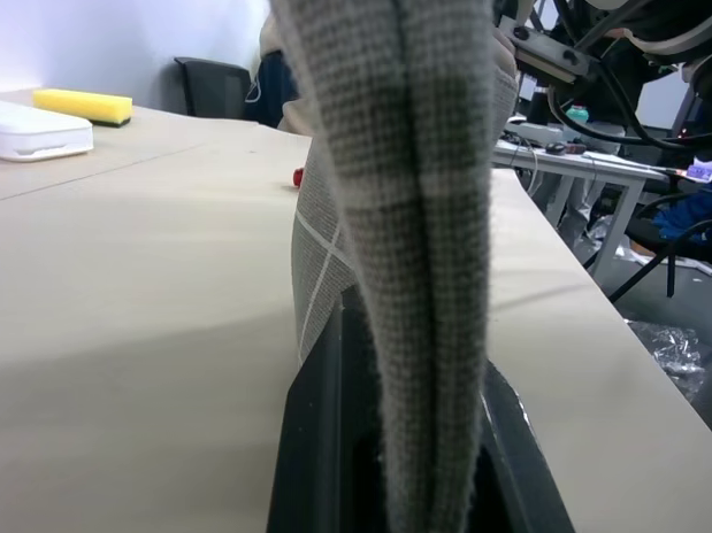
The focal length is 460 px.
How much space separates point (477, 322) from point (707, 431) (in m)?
0.204

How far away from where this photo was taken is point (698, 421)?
0.669 feet

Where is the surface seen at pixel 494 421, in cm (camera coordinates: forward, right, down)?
(6.6, 2.0, 2.3)

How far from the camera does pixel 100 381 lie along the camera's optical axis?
16.0cm

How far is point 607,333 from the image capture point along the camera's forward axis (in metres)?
0.272

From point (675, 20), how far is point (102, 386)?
341 millimetres

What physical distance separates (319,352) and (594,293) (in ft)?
1.014

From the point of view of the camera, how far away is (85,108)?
58.7 cm

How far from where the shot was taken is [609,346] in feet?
0.847

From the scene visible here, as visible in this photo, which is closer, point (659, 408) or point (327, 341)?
point (327, 341)

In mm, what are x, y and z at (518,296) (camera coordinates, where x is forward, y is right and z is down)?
(290, 104, 20)

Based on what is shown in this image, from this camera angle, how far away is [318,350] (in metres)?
0.073

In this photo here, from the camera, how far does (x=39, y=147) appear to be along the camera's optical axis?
15.89 inches

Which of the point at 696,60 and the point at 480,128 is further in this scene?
the point at 696,60

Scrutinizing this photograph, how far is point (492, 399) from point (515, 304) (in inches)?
8.83

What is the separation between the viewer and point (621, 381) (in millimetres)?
227
